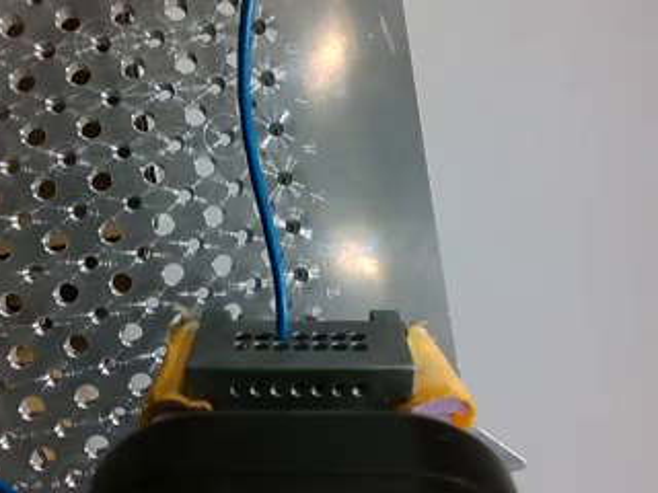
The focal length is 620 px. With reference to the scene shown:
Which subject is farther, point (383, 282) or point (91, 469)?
point (383, 282)

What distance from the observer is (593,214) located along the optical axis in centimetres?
30.0

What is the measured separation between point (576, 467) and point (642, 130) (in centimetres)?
16.4

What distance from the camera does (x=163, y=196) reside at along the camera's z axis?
0.774 ft

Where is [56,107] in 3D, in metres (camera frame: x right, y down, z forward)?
(-0.102, -0.052, 0.227)

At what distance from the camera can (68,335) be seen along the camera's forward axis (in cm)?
22.7

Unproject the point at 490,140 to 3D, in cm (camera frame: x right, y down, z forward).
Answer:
(7.2, -4.7, 28.4)

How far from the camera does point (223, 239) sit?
242 mm

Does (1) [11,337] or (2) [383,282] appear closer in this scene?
(1) [11,337]

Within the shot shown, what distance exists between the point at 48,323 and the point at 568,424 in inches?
9.37

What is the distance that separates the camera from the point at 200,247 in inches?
9.46

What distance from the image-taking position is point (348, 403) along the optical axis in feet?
0.345

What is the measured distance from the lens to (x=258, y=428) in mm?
78

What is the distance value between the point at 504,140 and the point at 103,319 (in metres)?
0.189

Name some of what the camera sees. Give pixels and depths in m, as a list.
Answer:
- perforated metal table (7,206): 0.221 m
- black rectangular plastic connector (297,350): 0.109 m

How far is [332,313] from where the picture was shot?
0.838 ft

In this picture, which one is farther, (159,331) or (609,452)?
(609,452)

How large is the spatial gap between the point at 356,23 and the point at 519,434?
199 mm
